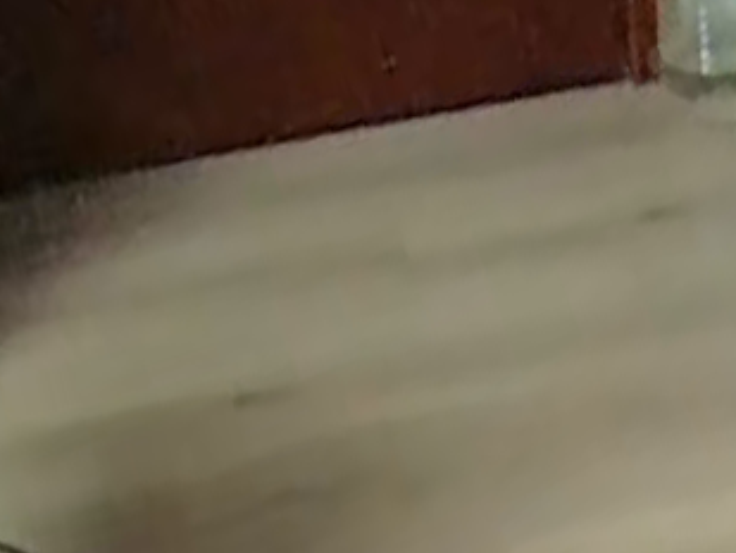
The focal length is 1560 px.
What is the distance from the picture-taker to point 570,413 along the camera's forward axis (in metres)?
1.394

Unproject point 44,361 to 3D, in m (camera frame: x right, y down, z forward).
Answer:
(-0.274, 0.072, 1.368)

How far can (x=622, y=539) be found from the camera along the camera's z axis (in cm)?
118.3

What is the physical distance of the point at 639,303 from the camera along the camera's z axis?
149.1cm

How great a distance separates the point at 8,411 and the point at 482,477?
413 mm

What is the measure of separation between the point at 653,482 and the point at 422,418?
231 millimetres

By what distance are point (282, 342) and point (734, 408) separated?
0.425 metres

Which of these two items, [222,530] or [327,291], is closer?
[222,530]

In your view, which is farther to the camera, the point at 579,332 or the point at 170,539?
the point at 579,332

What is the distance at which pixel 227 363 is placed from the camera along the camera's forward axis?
4.803 ft

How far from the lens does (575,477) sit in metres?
1.330

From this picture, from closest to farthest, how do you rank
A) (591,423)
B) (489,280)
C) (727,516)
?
1. (727,516)
2. (591,423)
3. (489,280)

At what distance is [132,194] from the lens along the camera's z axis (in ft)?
4.469

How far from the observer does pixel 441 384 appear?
1446 mm

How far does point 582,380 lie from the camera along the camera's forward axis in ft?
4.705

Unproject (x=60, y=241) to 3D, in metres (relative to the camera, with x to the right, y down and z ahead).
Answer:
(-0.246, -0.028, 1.291)

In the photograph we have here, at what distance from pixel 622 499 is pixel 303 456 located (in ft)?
0.921

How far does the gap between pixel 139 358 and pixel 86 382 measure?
0.171ft

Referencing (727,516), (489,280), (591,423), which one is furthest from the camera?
(489,280)

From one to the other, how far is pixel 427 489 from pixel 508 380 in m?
0.156

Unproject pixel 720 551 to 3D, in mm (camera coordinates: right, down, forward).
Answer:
(268, 210, 1172)

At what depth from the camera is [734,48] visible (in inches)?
71.20
